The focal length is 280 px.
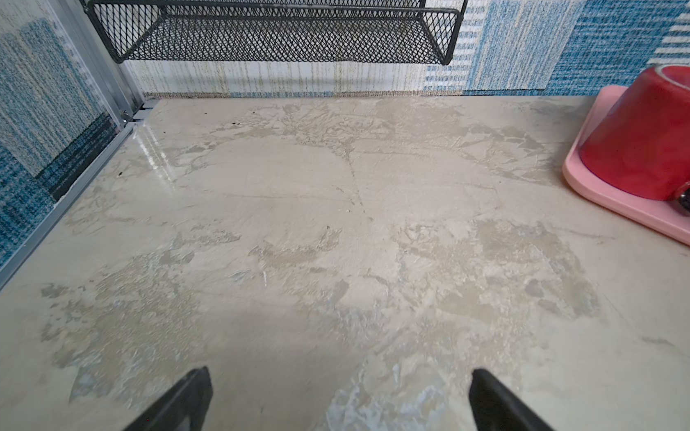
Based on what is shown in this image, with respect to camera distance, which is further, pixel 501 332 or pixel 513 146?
pixel 513 146

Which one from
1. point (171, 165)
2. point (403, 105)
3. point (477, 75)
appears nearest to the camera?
point (171, 165)

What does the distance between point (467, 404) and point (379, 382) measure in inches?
1.93

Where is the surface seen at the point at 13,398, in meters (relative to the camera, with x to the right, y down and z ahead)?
(-0.184, 0.095, 0.154)

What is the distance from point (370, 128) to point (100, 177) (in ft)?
0.945

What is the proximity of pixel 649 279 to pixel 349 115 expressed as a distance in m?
0.308

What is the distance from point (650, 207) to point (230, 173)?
400 millimetres

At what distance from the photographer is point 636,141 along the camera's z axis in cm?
24.8

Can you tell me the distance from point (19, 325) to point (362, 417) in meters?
0.224

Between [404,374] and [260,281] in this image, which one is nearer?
[404,374]

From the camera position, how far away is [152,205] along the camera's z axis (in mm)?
245

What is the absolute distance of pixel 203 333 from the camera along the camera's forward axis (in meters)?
0.179

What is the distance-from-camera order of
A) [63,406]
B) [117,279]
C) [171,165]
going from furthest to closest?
[171,165]
[117,279]
[63,406]

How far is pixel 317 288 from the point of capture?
20.0cm

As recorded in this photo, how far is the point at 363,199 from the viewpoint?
0.839 feet

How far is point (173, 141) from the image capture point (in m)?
0.306

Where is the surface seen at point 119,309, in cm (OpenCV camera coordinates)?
(-15.2, 5.9, 18.6)

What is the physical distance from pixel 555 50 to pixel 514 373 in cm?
43.6

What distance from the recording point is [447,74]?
0.404 meters

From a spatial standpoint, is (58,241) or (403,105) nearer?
(58,241)

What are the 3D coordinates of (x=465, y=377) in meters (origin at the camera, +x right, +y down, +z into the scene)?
(0.070, 0.088, 0.168)

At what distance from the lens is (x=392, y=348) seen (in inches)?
6.96

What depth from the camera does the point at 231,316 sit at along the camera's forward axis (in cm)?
18.6
